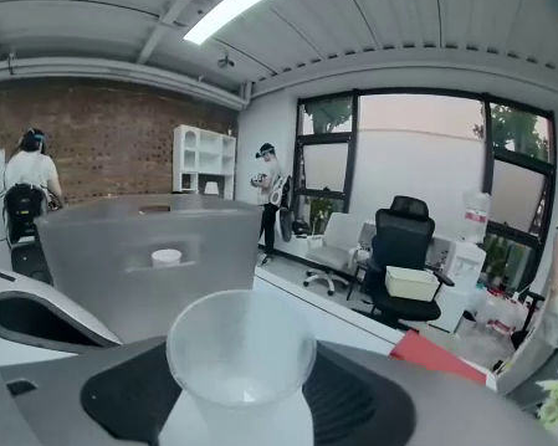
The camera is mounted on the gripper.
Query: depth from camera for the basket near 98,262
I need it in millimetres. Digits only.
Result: 115
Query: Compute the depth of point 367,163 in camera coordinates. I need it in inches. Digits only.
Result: 96.8
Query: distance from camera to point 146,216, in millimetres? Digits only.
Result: 135
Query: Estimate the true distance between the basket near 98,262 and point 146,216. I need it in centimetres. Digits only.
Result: 6.1
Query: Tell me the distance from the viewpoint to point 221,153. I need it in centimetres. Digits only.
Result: 288.2
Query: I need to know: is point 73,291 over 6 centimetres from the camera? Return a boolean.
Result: true
